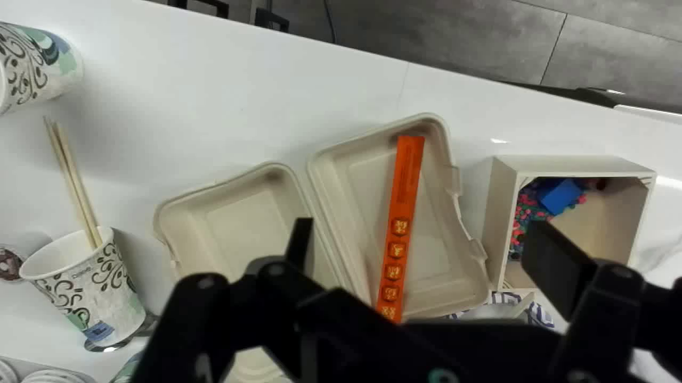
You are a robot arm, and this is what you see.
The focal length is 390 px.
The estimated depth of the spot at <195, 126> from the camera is 41 cm.
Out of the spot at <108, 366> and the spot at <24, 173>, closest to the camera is the spot at <24, 173>.
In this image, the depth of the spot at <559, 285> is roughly 13 cm.
